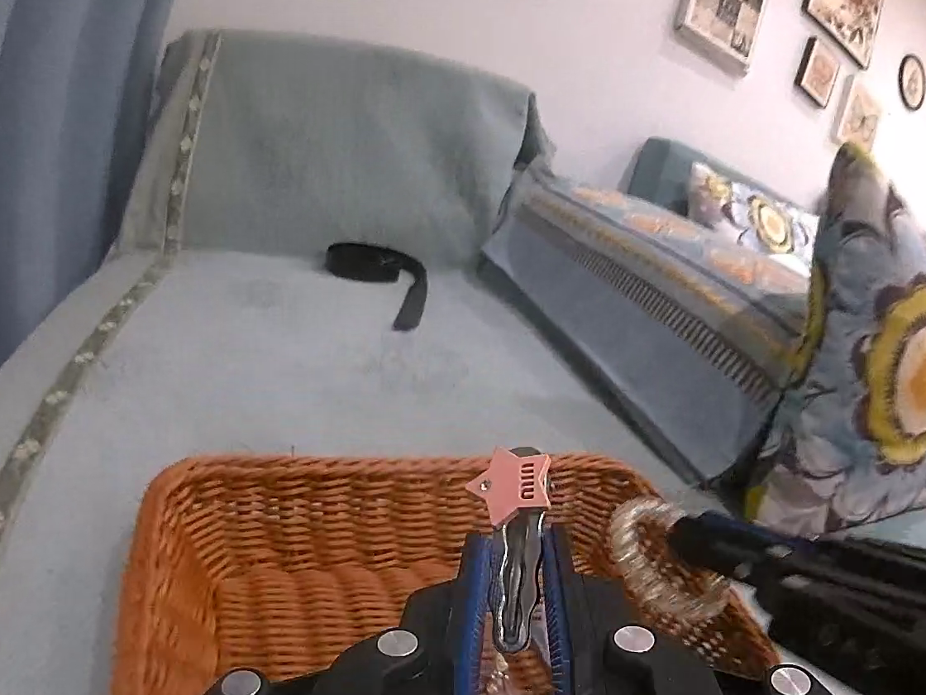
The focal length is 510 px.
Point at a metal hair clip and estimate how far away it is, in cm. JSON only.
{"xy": [515, 591], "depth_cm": 11.8}
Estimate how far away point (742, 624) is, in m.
0.23
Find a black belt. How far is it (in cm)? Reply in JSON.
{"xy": [379, 269], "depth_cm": 83.6}
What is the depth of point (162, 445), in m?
0.31
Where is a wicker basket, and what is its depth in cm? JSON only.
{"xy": [205, 583], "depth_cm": 21.5}
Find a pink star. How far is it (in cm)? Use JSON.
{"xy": [511, 488], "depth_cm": 13.4}
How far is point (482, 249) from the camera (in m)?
1.01
